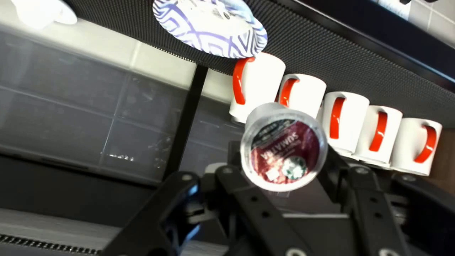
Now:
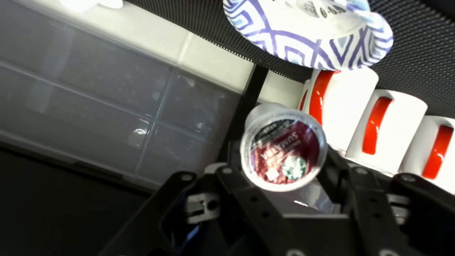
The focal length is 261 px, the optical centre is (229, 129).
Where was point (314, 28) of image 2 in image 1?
[224, 28]
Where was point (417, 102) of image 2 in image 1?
[318, 81]
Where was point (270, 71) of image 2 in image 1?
[210, 69]
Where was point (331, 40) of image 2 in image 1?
[238, 36]
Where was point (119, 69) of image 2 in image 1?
[77, 75]
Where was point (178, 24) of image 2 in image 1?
[127, 34]
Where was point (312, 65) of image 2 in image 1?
[229, 55]
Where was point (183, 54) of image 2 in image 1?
[134, 60]
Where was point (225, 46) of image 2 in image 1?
[169, 50]
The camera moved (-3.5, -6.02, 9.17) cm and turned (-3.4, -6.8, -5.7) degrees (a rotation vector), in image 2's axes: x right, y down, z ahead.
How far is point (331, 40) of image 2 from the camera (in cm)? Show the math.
In image 1: (238, 36)
Lens distortion: small
Corrected for the turn = (238, 36) rotated by (3.4, 6.8, 5.7) degrees = (280, 20)
Shift in x = 280 − 331 = -51 px
Pixels from centre = 280 − 229 = 51 px
Depth = (focal length × move right − pixels from centre × move ahead) ÷ shift = (261 × (-3.5) − 51 × 9.17) ÷ (-51) = (-913.5 − 467.67) ÷ (-51) = -1381.17 ÷ (-51) = 27.1 cm
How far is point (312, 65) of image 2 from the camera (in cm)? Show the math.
In image 1: (229, 55)
Lens distortion: small
Corrected for the turn = (229, 55) rotated by (3.4, 6.8, 5.7) degrees = (269, 39)
Shift in x = 269 − 312 = -43 px
Pixels from centre = 269 − 229 = 40 px
Depth = (focal length × move right − pixels from centre × move ahead) ÷ shift = (261 × (-3.5) − 40 × 9.17) ÷ (-43) = (-913.5 − 366.8) ÷ (-43) = -1280.3 ÷ (-43) = 29.8 cm
